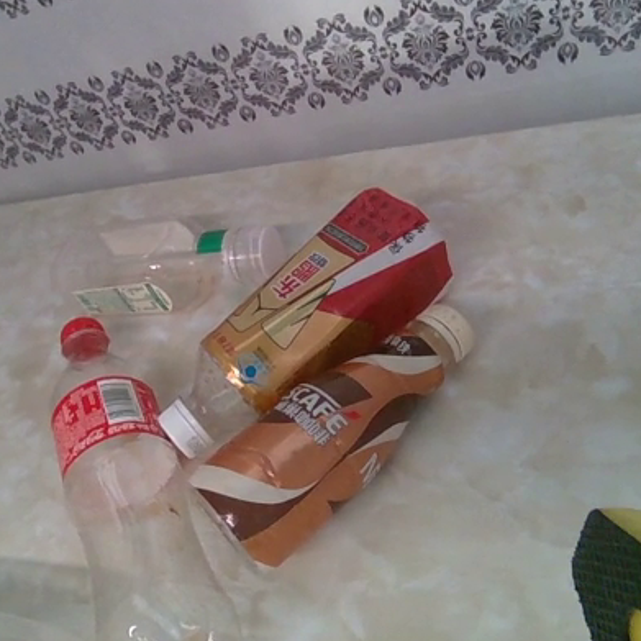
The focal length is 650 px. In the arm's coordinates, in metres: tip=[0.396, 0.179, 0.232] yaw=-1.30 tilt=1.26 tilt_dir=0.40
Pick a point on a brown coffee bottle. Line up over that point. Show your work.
Brown coffee bottle: at (318, 430)
Spot straight below the gripper: below the image
Offset right in the image ≈ -0.035 m
Offset up in the image ≈ 0.125 m
Image right, in the arm's axes = (cos(yaw), sin(yaw)) = (cos(-1.30), sin(-1.30)) = (0.267, -0.964)
Image up, in the arm's axes = (-sin(yaw), cos(yaw)) = (0.964, 0.267)
Move = offset right · image right + offset up · image up = -0.035 · (0.267, -0.964) + 0.125 · (0.964, 0.267) = (0.111, 0.067) m
Goal = tip + move = (0.396, 0.179) + (0.111, 0.067) = (0.507, 0.246) m
Length of the move = √(0.111² + 0.067²) = 0.130 m
Lined up already (within 0.02 m)? 0.130 ≥ 0.02, so no
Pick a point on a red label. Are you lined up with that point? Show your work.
Red label: at (310, 300)
Spot straight below the gripper: below the image
Offset right in the image ≈ -0.030 m
Offset up in the image ≈ 0.197 m
Image right, in the arm's axes = (cos(yaw), sin(yaw)) = (cos(-1.30), sin(-1.30)) = (0.267, -0.964)
Image up, in the arm's axes = (-sin(yaw), cos(yaw)) = (0.964, 0.267)
Move = offset right · image right + offset up · image up = -0.030 · (0.267, -0.964) + 0.197 · (0.964, 0.267) = (0.182, 0.082) m
Goal = tip + move = (0.396, 0.179) + (0.182, 0.082) = (0.578, 0.261) m
Length of the move = √(0.182² + 0.082²) = 0.200 m
Lined up (within 0.02 m)? 0.200 ≥ 0.02, so no
